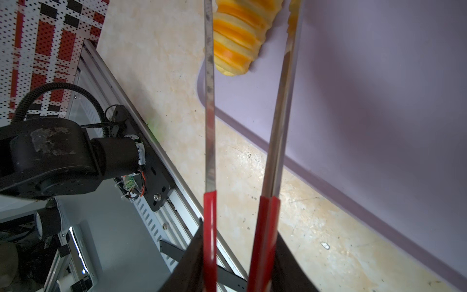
the lilac tray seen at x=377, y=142 offset from gripper (L/R)	Right: 12.1 cm.
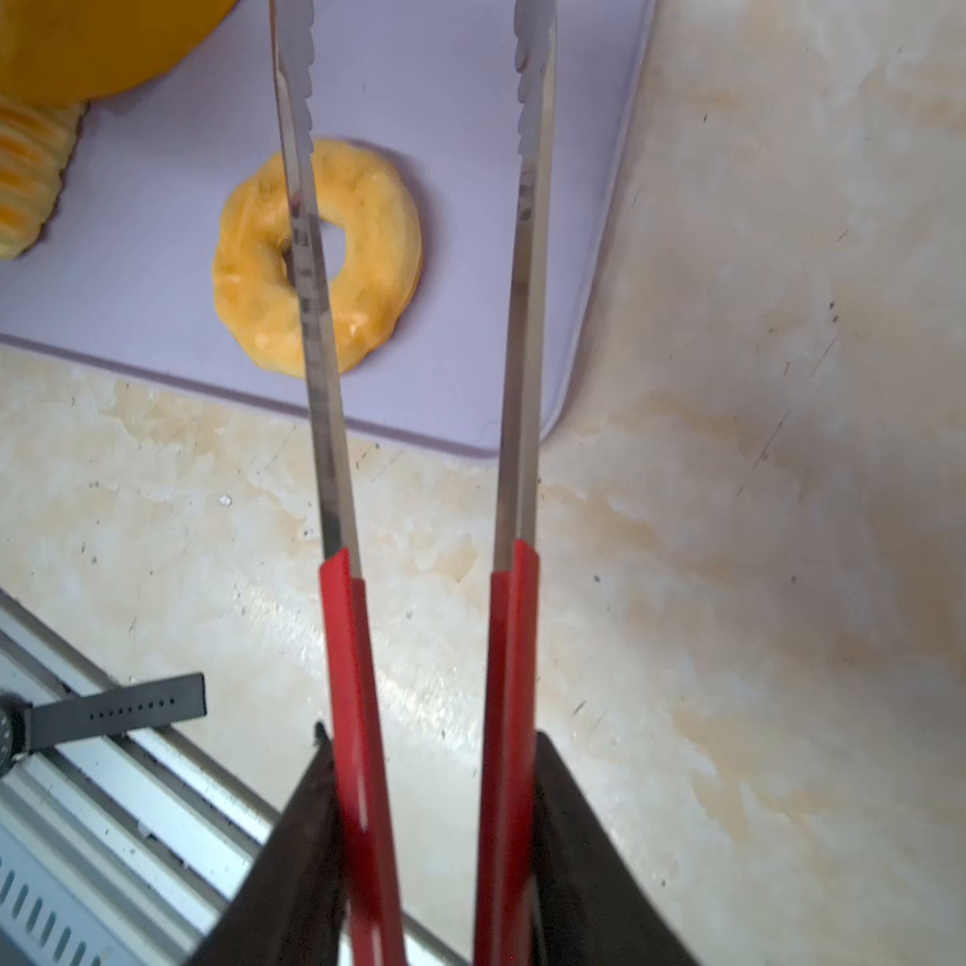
the lilac tray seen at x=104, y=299 offset from gripper (L/R)	Left: 18.4 cm.
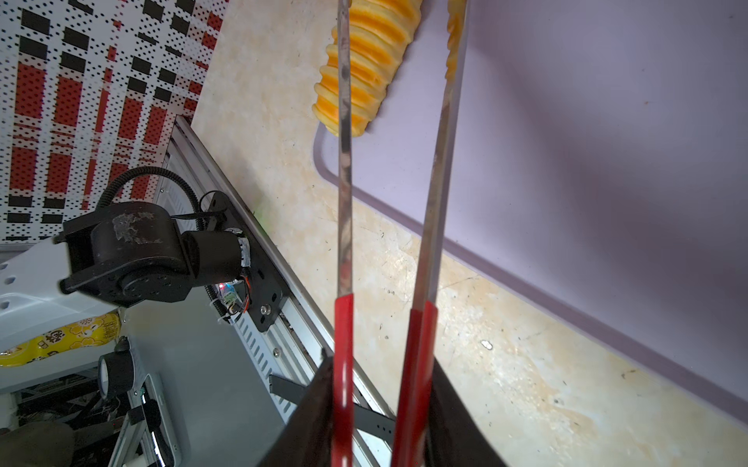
the lilac tray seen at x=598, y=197 offset from gripper (L/R)	Right: 13.2 cm.
